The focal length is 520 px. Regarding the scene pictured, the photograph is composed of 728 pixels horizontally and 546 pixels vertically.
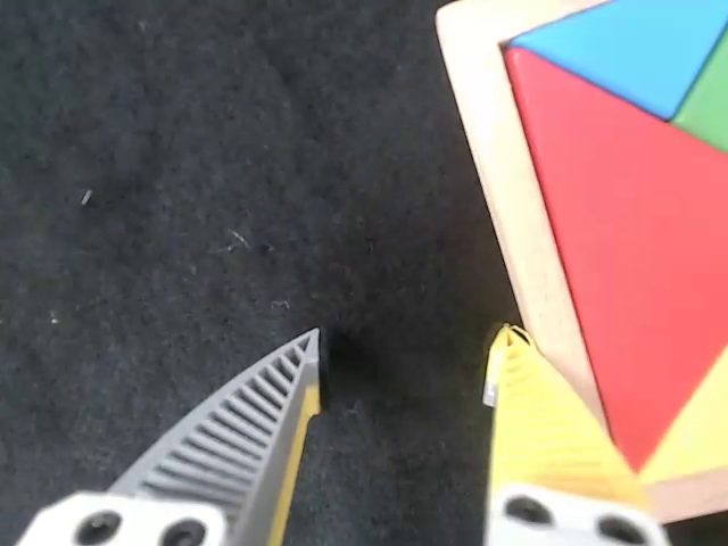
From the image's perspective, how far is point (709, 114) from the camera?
103 mm

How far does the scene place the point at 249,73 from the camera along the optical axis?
11.5cm

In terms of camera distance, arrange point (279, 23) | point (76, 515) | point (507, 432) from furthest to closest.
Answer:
point (279, 23) → point (507, 432) → point (76, 515)

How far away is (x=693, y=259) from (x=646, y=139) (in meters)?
0.027

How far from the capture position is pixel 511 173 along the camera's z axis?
10.7 cm

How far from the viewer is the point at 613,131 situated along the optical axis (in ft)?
0.340

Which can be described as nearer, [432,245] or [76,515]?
[76,515]

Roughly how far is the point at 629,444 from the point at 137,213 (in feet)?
0.401

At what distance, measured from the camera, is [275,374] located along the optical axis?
0.351ft

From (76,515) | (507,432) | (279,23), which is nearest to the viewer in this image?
(76,515)

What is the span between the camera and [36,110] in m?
0.121

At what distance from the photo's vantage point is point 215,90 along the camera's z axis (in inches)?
4.58

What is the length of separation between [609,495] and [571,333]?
0.040m

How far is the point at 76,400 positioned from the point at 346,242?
0.259 feet

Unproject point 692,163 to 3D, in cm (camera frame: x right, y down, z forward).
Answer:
(6.8, -2.1, 10.4)

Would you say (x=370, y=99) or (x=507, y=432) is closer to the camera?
(x=507, y=432)

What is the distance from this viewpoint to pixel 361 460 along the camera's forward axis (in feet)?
0.415

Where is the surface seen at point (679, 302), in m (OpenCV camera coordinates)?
(0.068, 0.007, 0.108)

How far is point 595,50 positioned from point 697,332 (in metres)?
0.061

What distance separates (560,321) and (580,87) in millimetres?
48

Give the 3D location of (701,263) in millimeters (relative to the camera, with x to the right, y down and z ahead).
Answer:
(72, -1, 106)

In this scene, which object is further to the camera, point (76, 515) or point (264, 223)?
point (264, 223)

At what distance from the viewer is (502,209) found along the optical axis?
0.109 meters
